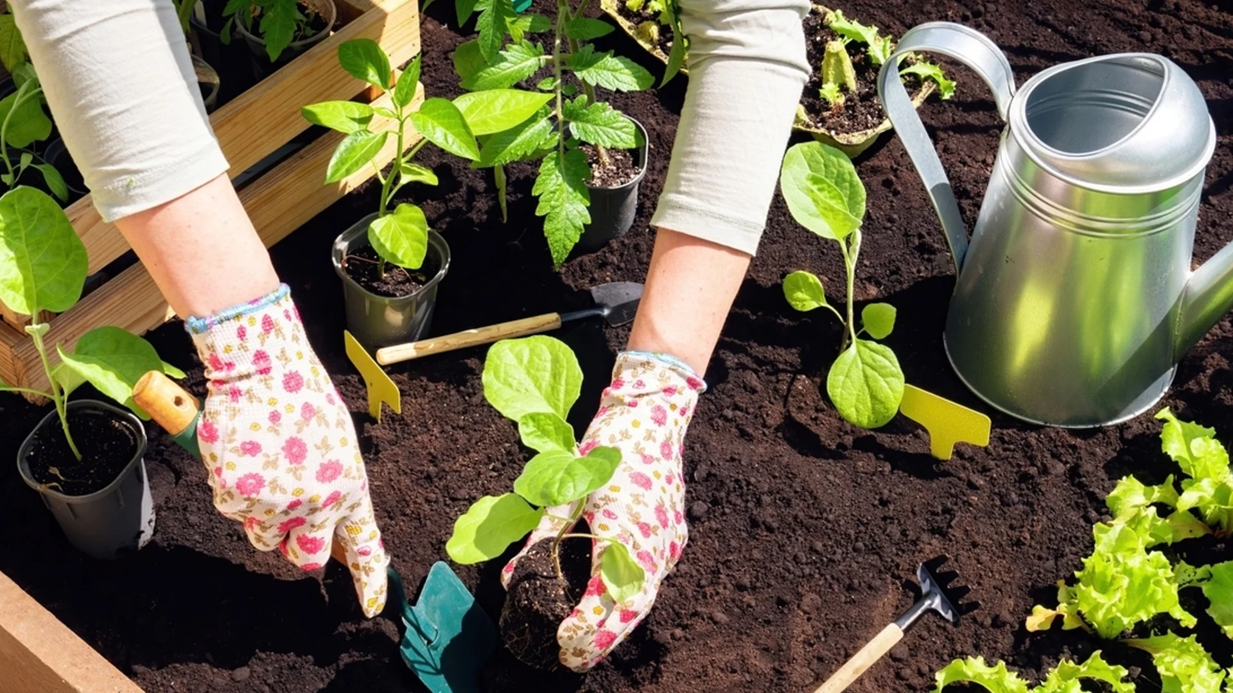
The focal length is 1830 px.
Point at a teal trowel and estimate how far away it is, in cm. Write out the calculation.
Pixel: (442, 596)
Edges: (139, 381), (481, 662)
Size in pixels = √((481 − 139)² + (662 − 381)²) = 443 px
True size ≈ 26.9 cm
Depth = focal length × true size / size in pixels = 1830 × 26.9 / 443 = 111.1 cm
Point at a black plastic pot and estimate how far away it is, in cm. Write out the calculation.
Pixel: (105, 505)
Edges: (69, 402), (122, 554)
Size in pixels = √((122 − 69)² + (554 − 402)²) = 161 px
True size ≈ 9.9 cm
Depth = focal length × true size / size in pixels = 1830 × 9.9 / 161 = 112.5 cm
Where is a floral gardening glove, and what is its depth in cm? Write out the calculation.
Pixel: (284, 443)
Edges: (227, 310), (368, 615)
Size in pixels = √((368 − 227)² + (615 − 310)²) = 336 px
True size ≈ 18.7 cm
Depth = focal length × true size / size in pixels = 1830 × 18.7 / 336 = 101.8 cm
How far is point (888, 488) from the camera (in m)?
1.216
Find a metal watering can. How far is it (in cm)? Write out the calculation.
Pixel: (1074, 233)
Edges: (1052, 70), (1100, 422)
Size in pixels = √((1100 − 1052)² + (422 − 70)²) = 355 px
True size ≈ 22.6 cm
Depth = focal length × true size / size in pixels = 1830 × 22.6 / 355 = 116.5 cm
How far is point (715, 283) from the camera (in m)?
1.079
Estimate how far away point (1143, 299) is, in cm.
116.5
